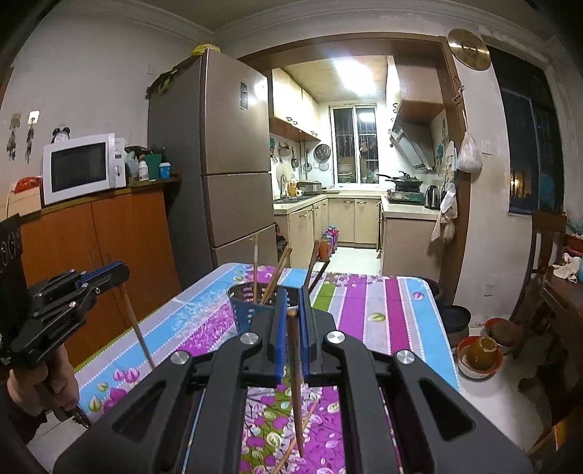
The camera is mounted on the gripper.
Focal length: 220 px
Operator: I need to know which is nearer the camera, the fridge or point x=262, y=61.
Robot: The fridge
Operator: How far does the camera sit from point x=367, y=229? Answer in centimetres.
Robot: ~307.8 centimetres
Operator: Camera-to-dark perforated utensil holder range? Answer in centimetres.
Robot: ~36.9 centimetres
